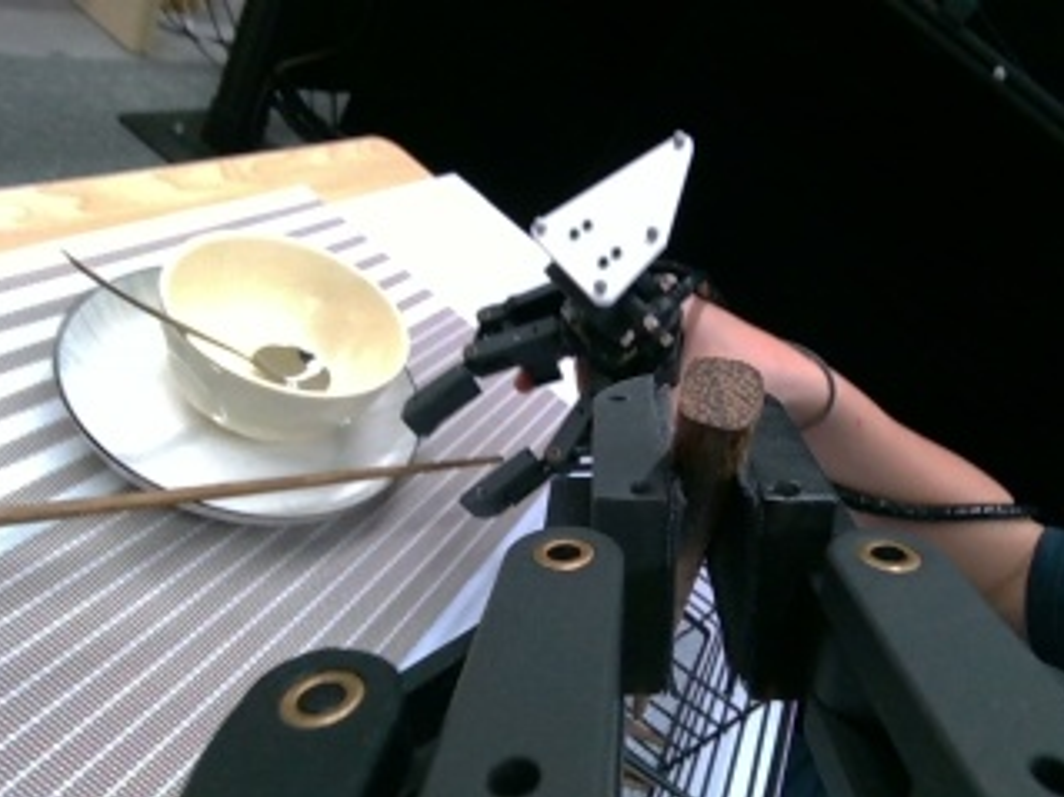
Estimate, in the real 3D scene, the distance from the chopstick near x=31, y=511 to the plate near x=161, y=445. Measure in inches. Answer: 3.3
What does the bowl measure across in inches? Answer: 4.7
Could you estimate how far the plate is from the camera in inches? Answer: 13.8
